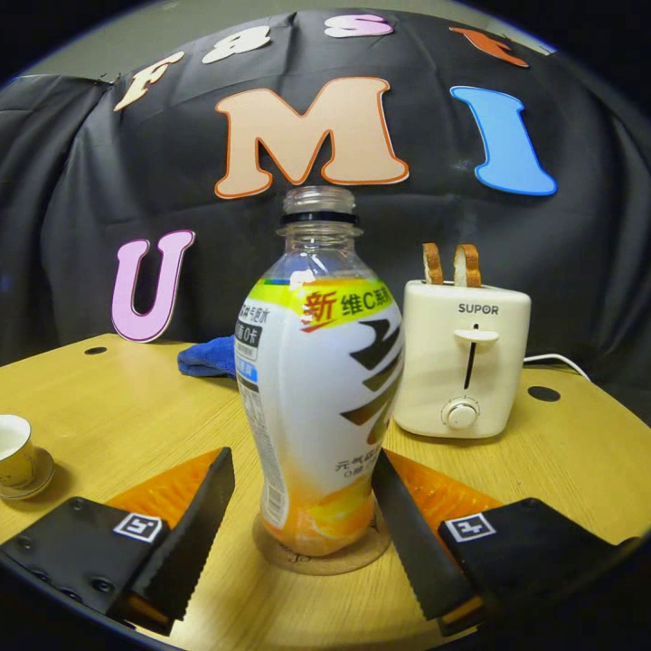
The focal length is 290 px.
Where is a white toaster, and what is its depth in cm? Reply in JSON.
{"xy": [466, 322], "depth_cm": 20.7}
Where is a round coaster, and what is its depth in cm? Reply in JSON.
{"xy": [365, 545], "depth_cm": 12.5}
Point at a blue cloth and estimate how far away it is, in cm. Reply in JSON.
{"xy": [209, 358], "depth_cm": 38.1}
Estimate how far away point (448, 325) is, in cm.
21.4
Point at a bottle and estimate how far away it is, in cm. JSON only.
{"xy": [317, 326], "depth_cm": 8.3}
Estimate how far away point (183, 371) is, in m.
0.41
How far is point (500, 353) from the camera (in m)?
0.20
